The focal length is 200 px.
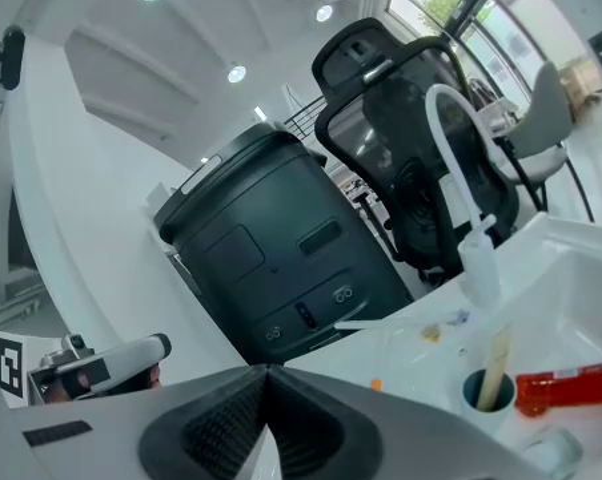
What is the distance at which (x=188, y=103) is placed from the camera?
14.644ft

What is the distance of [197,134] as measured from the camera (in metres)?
4.894

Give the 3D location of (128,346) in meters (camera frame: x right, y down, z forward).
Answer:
(-0.138, 0.084, 0.111)

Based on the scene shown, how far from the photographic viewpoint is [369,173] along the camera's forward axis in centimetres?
65.6

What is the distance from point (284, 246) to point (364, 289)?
0.785 feet

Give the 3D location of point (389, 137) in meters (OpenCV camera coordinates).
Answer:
(0.275, -0.316, 0.590)

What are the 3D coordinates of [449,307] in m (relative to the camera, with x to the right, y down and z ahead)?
(0.277, 0.114, 0.323)

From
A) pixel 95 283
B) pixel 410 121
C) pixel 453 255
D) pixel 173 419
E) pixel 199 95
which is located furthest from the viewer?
pixel 199 95

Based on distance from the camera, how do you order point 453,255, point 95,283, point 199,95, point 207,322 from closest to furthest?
point 95,283
point 207,322
point 453,255
point 199,95

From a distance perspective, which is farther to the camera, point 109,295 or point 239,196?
point 239,196

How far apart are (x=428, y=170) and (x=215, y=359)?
0.804 m

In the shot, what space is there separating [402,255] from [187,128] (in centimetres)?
614.3

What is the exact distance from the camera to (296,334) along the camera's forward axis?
52.5 centimetres

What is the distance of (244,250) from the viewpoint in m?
0.513

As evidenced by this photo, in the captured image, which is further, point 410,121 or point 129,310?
point 410,121

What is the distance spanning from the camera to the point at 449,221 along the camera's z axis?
1.893ft

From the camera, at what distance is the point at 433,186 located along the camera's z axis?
584mm

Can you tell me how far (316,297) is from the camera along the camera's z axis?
517 millimetres

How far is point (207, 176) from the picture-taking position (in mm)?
443

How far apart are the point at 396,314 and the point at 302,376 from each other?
0.361 metres

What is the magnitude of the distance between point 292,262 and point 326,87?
22.38 inches

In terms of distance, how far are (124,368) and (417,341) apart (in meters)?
0.417

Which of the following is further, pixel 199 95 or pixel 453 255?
pixel 199 95
